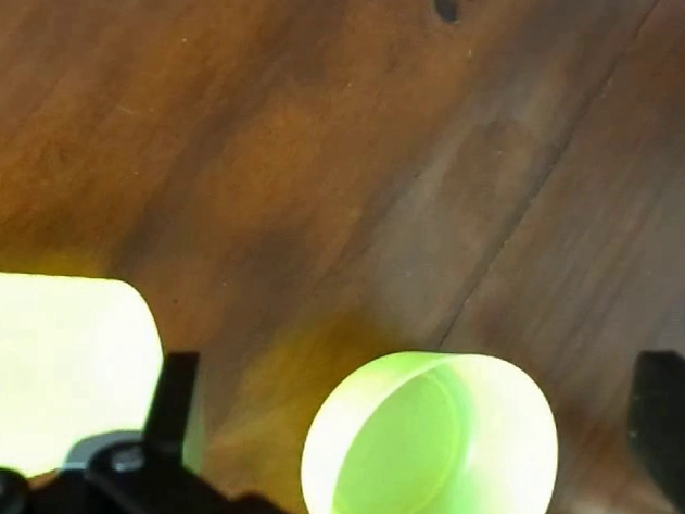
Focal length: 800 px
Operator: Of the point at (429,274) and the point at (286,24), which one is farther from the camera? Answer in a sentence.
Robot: Given the point at (286,24) and the point at (429,274), the farther one from the lens is the point at (429,274).
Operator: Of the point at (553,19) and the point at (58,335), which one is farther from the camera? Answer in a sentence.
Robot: Given the point at (58,335) and the point at (553,19), the farther one from the lens is the point at (553,19).
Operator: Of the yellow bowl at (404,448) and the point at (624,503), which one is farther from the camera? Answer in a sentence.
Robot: Given the point at (624,503) and the yellow bowl at (404,448), the farther one from the lens is the point at (624,503).
